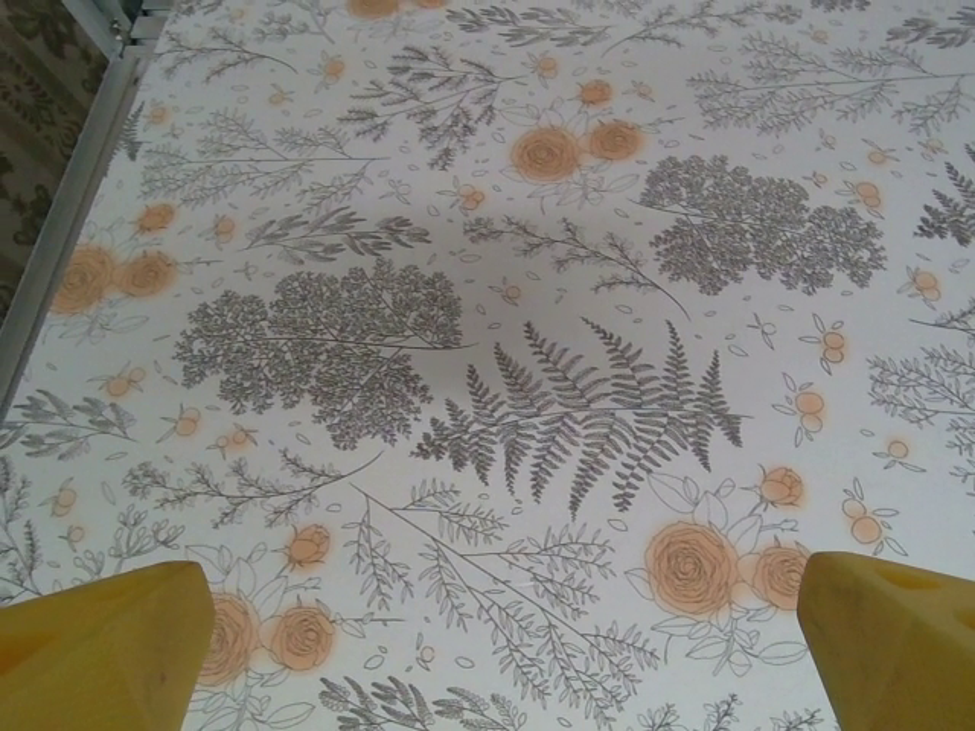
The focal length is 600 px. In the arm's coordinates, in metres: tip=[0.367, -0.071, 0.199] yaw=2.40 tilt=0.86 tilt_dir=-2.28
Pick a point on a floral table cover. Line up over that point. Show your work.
Floral table cover: pixel (495, 328)
Going straight down, the gripper lands at: (520, 609)
Gap right in the picture ≈ -0.009 m
Gap up in the picture ≈ 0.137 m
Picture right, in the arm's axes = (cos(yaw), sin(yaw)) = (cos(2.40), sin(2.40)) = (-0.737, 0.675)
Picture up, in the arm's axes = (-sin(yaw), cos(yaw)) = (-0.675, -0.737)
Move = gap right * picture right + gap up * picture up = -0.009 * (-0.737, 0.675) + 0.137 * (-0.675, -0.737) = (-0.086, -0.107) m
Target = tip + move = (0.367, -0.071) + (-0.086, -0.107) = (0.281, -0.178) m
Length of the move = sqrt((-0.086)^2 + (-0.107)^2) = 0.137 m
Lined up already (within 0.02 m)? 0.137 >= 0.02, so no
